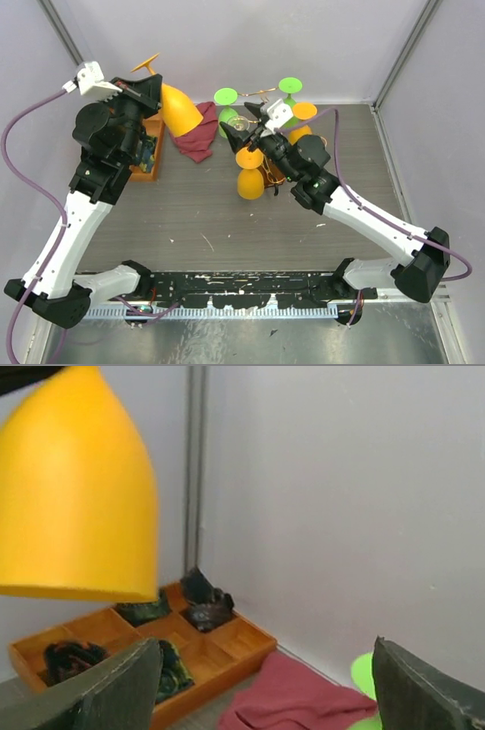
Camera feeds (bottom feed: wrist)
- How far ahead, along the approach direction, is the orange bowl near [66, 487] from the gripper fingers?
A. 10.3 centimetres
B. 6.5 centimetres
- B
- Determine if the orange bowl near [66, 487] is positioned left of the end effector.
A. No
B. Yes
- B
